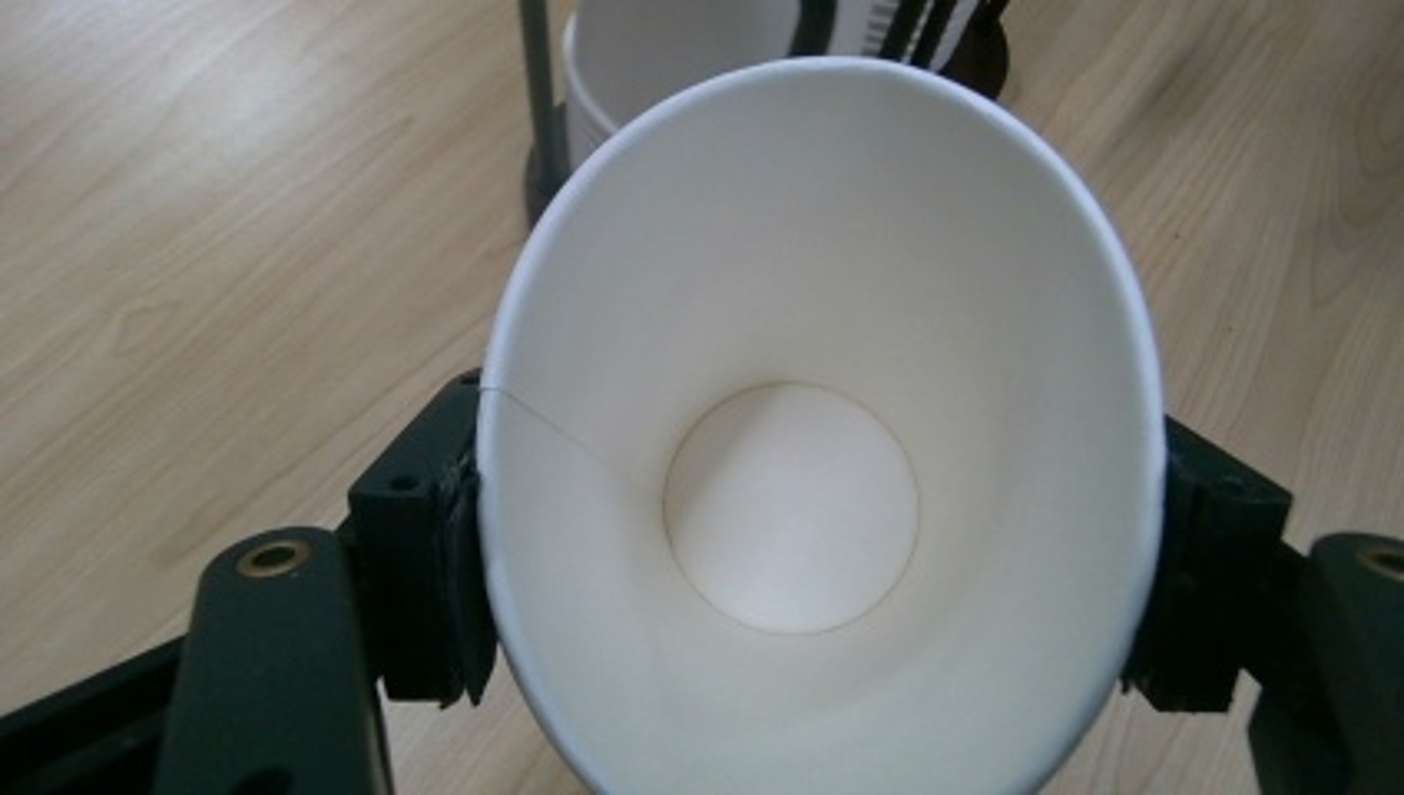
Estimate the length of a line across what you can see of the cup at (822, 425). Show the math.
Real size ≈ 6.9 cm
Edge pixels: (481, 425), (1160, 425)
Apparent size = 1160 − 481 = 679 px
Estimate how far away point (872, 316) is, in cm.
11.4
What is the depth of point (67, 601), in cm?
17.0
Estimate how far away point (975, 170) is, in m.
0.08
